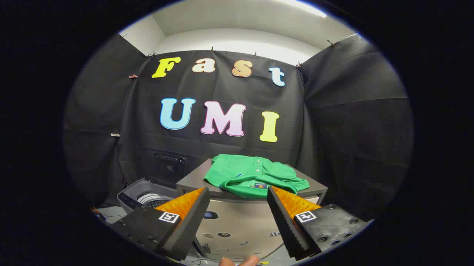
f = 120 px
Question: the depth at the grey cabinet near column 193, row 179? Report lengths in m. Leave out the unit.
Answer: 0.299

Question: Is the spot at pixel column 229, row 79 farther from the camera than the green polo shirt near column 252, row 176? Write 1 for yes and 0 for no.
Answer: 1

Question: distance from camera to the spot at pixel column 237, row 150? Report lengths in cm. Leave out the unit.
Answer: 100.5

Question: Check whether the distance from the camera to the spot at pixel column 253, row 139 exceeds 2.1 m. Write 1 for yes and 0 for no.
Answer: 0

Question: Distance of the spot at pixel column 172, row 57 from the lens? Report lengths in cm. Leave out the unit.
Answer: 89.0

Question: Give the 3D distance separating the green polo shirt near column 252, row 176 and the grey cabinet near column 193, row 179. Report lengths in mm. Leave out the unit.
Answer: 167

